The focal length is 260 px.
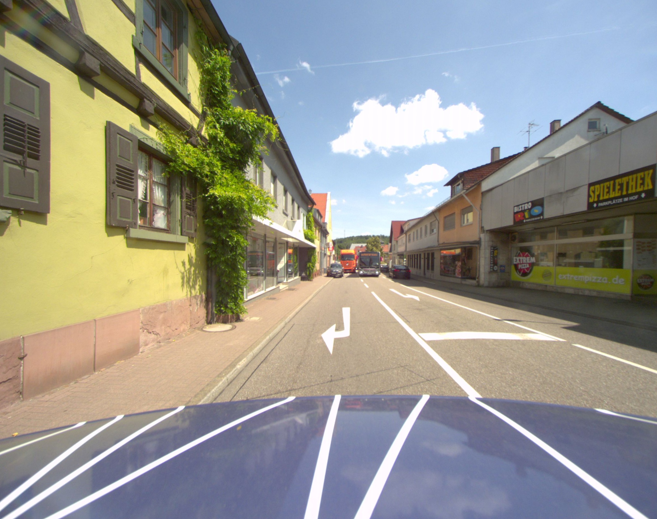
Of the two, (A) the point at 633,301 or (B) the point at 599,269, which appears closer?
(A) the point at 633,301

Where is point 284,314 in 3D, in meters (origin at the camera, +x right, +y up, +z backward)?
(-1.37, -1.76, -8.34)

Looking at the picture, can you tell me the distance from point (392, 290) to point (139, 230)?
1344 cm

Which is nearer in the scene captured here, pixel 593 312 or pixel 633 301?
pixel 593 312

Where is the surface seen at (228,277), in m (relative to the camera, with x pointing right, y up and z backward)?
(-2.30, -0.43, -6.16)

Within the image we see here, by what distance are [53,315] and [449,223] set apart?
78.4 feet

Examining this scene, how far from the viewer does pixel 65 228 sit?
321cm

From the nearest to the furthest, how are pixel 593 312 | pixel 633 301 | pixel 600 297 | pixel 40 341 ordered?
pixel 40 341 < pixel 593 312 < pixel 633 301 < pixel 600 297

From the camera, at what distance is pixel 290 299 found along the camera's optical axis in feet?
38.3

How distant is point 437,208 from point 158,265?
72.0ft

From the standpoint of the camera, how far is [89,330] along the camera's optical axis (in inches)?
137

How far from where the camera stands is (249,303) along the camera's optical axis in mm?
9119

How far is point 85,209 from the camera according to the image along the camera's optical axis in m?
3.41

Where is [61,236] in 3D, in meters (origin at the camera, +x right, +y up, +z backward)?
(-3.09, 0.26, -3.17)

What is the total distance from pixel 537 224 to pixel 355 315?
1052 cm

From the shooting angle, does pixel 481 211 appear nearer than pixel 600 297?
No

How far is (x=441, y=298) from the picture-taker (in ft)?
40.9

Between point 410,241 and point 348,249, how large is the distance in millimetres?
10344

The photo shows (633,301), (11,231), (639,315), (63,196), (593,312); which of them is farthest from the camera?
(633,301)

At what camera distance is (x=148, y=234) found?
4.71m

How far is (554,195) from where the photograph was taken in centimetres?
1097

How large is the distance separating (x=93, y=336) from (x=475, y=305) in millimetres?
11538

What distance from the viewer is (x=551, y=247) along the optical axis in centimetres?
1539
